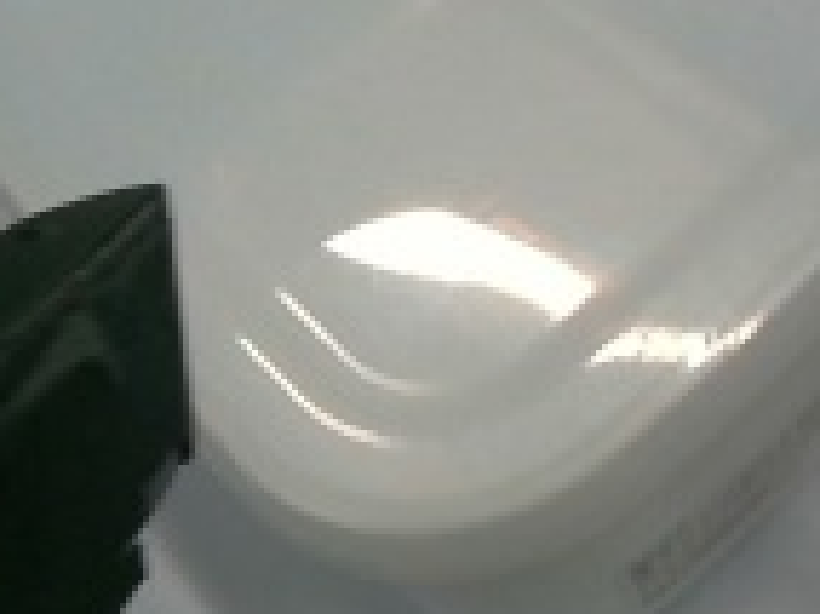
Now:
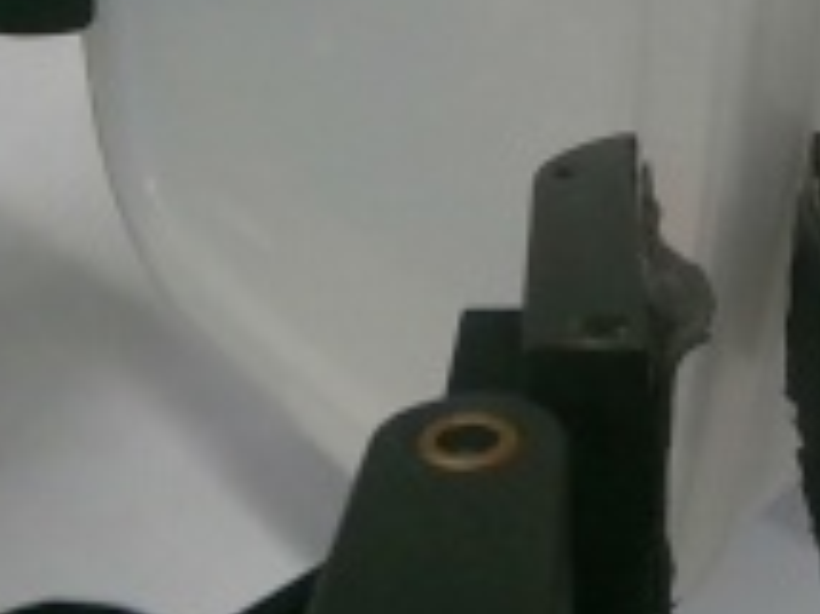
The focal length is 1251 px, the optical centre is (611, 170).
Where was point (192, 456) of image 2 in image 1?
hidden
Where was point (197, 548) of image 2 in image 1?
hidden
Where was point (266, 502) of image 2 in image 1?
hidden
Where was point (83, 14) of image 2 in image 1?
moved
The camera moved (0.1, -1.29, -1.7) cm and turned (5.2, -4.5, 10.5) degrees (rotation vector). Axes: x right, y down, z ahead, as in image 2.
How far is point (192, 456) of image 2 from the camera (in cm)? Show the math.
Match in image 1: hidden, so can't triangulate
Depth by eye ≈ 25.2 cm
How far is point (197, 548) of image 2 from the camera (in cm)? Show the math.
Match in image 1: hidden, so can't triangulate
Depth by eye ≈ 23.8 cm
